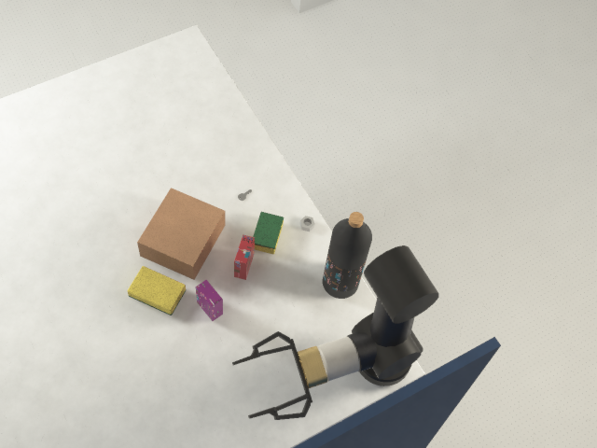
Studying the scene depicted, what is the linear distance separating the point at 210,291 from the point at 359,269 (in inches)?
13.30

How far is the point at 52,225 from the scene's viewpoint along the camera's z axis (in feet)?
6.927

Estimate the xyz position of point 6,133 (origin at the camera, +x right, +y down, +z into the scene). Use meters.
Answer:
(-0.745, -0.232, 2.231)

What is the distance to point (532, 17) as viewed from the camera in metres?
3.460

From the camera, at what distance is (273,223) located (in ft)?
6.935

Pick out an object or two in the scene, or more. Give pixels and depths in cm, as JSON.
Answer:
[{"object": "sponge", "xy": [268, 232], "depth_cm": 210.0}]

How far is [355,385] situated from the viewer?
6.445ft

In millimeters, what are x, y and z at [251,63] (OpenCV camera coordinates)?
(-176, -600, 3256)

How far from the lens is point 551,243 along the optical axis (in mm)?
2963

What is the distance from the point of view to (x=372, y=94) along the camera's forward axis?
3.221 m

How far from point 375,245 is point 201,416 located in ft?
3.814

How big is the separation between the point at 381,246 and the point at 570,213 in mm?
686

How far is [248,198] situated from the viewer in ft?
7.165

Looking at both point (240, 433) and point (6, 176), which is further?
point (6, 176)

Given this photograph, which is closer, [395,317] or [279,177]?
[395,317]

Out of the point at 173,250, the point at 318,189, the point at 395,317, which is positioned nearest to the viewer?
the point at 395,317

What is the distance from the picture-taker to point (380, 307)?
5.329 feet

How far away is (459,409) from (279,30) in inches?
62.08
